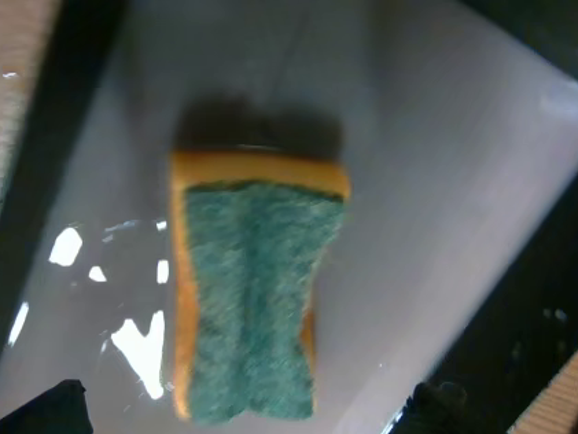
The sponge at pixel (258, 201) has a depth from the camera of 12.8 centimeters.
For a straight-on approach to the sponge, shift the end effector 0.4 centimeters to the right and 2.8 centimeters up.
